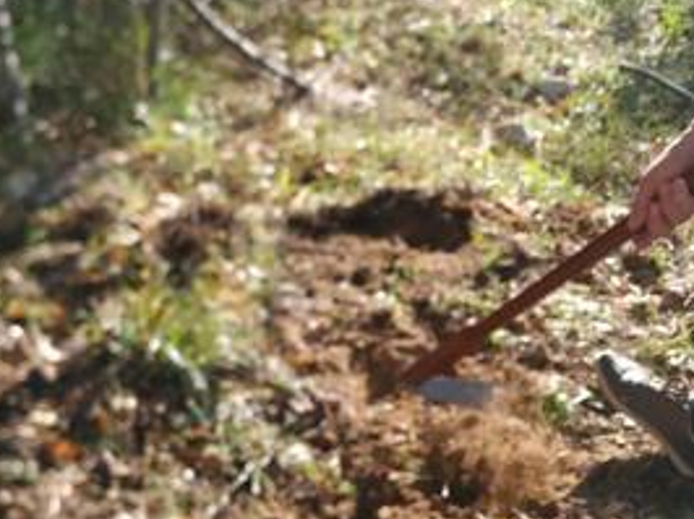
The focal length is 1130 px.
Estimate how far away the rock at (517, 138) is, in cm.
413.7
